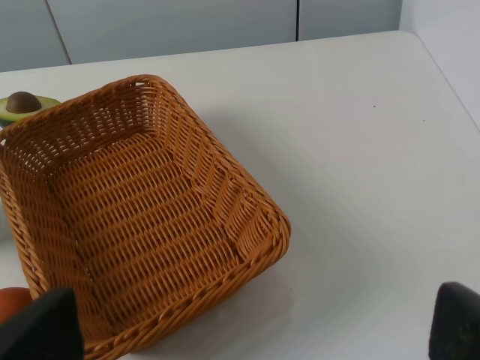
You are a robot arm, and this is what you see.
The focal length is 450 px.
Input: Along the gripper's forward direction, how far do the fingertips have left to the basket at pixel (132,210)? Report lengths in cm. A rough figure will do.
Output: 32
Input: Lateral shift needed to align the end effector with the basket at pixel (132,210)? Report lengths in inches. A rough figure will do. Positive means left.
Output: +4
